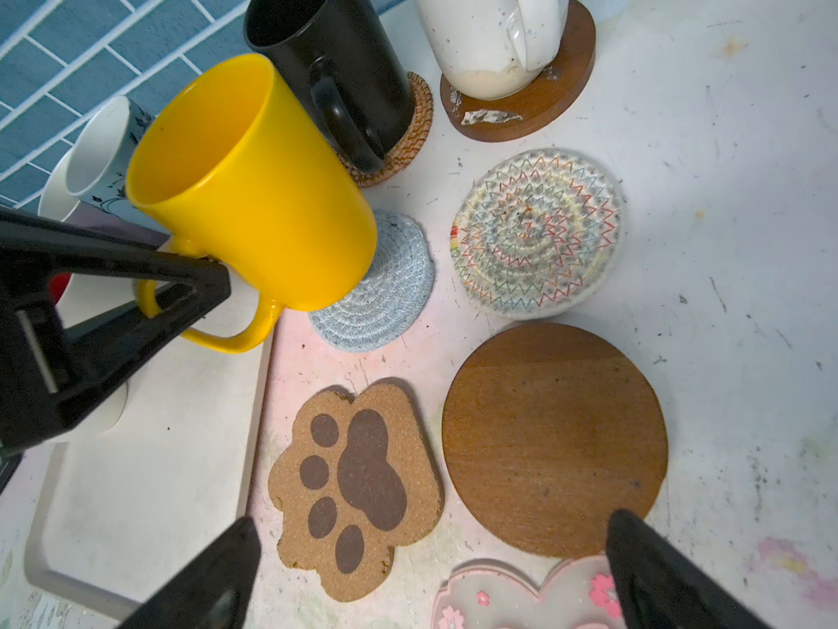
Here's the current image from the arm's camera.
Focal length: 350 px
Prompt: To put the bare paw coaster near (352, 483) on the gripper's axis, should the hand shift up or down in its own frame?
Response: down

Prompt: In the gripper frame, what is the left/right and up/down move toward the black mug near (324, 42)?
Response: left: 5.9 centimetres / up: 13.5 centimetres

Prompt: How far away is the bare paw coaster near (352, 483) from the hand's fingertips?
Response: 14.3 centimetres

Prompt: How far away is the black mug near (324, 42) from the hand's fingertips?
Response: 24.7 centimetres

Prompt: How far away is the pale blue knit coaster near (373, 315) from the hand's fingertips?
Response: 17.1 centimetres

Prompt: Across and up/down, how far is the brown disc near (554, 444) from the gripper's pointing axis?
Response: right: 6.5 centimetres / down: 4.2 centimetres

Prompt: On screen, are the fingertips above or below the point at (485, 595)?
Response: above

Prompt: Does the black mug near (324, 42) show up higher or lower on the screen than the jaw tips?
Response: higher

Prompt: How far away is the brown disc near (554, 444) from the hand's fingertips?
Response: 10.7 centimetres

